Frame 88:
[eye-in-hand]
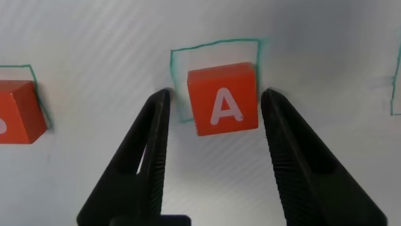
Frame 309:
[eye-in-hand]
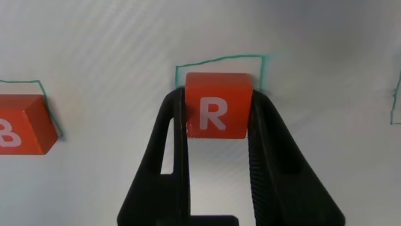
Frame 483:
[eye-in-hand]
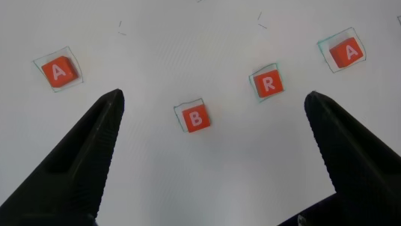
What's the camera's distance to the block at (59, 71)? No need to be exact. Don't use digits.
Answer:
Twenty-nine centimetres
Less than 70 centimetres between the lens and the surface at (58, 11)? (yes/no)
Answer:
Yes
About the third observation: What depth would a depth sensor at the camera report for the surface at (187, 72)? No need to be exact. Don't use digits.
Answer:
Thirty-two centimetres
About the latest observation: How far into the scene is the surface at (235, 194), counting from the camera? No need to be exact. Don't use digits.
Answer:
Thirty-four centimetres
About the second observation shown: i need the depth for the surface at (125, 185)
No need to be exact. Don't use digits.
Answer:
Sixteen centimetres
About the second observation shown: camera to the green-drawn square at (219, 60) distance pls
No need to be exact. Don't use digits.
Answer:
Eleven centimetres
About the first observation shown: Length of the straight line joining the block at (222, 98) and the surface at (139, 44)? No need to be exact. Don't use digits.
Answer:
Five centimetres
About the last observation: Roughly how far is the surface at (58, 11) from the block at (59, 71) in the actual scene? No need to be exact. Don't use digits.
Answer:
Eight centimetres
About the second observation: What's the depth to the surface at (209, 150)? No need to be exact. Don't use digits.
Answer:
Fourteen centimetres
